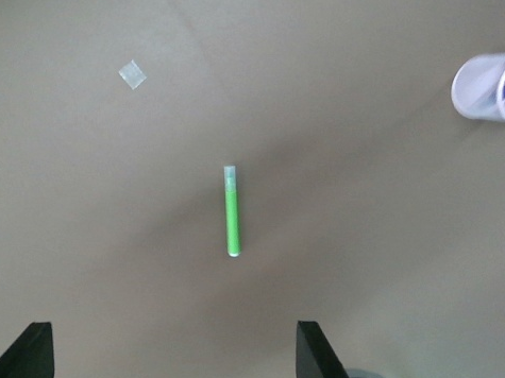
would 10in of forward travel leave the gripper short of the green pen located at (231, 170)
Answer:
yes
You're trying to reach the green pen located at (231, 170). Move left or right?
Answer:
From the hand's current position, the green pen located at (231, 170) is to the right.
